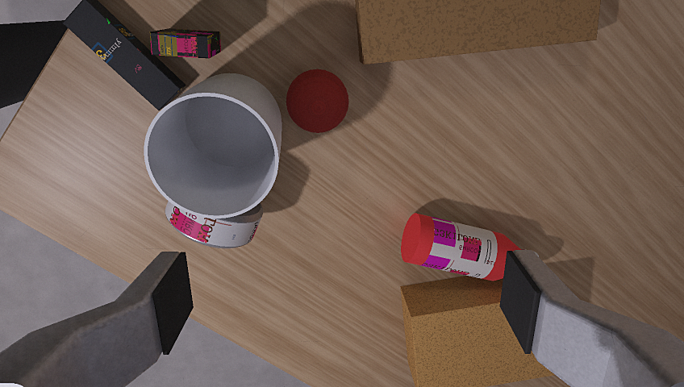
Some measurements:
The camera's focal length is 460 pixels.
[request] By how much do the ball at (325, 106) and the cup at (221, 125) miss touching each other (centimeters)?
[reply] 1
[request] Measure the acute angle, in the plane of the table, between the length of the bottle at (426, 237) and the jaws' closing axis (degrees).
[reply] 17
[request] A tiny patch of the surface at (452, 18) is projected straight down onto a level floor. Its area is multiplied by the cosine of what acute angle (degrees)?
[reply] 0
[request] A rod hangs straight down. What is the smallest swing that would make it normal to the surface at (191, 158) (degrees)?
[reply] 88
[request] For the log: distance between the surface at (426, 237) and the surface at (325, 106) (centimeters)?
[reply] 17
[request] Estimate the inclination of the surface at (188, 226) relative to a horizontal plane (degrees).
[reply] 22
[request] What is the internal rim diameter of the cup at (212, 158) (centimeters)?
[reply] 9
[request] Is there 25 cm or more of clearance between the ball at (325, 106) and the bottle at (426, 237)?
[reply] No.
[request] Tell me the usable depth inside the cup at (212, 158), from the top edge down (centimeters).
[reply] 11
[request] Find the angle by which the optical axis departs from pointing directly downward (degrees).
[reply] 23
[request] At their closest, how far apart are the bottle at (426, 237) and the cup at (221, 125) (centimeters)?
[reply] 16
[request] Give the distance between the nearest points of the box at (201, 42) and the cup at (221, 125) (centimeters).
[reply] 2
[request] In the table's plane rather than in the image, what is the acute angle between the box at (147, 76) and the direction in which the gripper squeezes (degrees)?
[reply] 48
